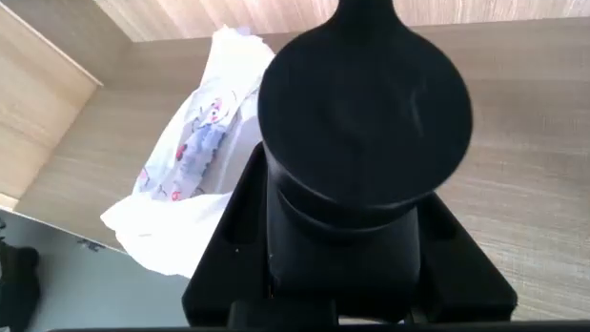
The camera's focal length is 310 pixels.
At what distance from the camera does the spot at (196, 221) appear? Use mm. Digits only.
341

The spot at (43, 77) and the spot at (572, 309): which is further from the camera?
spot at (43, 77)

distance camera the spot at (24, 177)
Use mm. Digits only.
623

